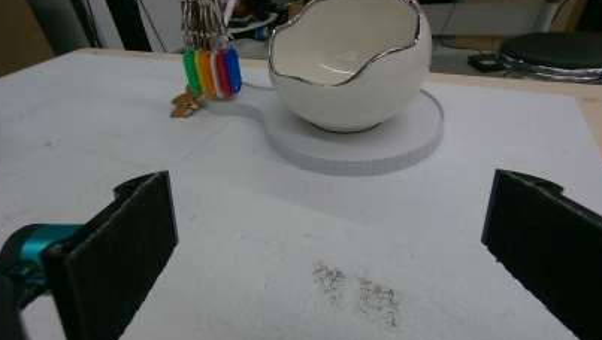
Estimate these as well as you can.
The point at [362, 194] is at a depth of 24.0 centimetres.
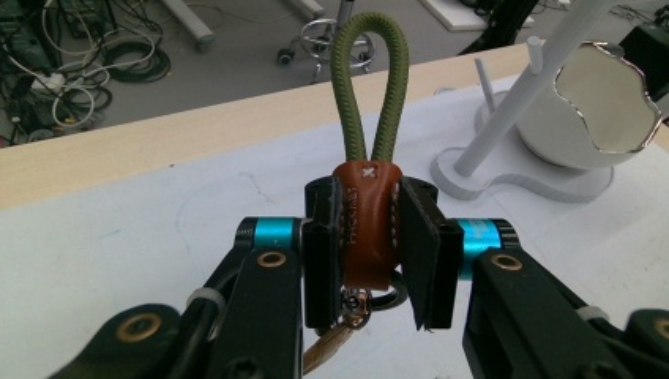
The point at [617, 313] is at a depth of 30.1 centimetres.
